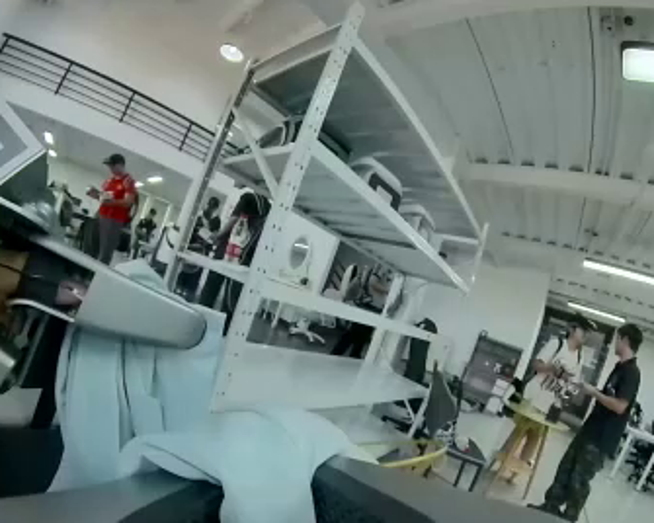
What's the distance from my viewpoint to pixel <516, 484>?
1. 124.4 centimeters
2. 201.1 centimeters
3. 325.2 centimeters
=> 2. 201.1 centimeters
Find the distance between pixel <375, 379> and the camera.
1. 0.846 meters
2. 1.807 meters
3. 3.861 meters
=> 2. 1.807 meters
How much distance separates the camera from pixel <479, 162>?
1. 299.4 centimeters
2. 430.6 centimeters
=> 1. 299.4 centimeters
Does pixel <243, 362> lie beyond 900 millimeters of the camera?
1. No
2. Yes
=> 2. Yes
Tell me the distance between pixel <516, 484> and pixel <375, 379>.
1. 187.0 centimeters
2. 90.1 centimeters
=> 1. 187.0 centimeters
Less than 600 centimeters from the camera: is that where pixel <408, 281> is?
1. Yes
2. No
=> 1. Yes
